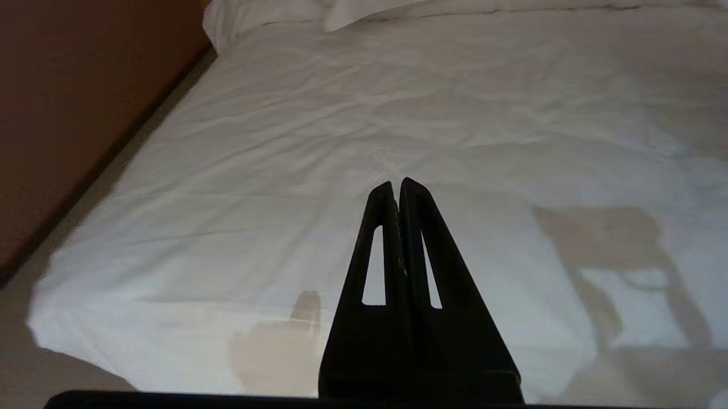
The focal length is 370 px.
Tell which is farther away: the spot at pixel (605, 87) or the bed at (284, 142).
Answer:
The spot at pixel (605, 87).
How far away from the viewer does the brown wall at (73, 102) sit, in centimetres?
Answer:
133.5 centimetres.
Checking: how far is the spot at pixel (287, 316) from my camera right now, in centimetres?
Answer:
38.8 centimetres.
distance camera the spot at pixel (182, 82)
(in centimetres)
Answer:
199.7 centimetres.
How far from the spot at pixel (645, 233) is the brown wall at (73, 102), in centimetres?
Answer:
171.6 centimetres.
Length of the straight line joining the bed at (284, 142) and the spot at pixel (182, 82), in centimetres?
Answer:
176.2 centimetres.
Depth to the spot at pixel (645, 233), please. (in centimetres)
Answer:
43.4 centimetres.
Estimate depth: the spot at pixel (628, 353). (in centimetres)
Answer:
36.3 centimetres.
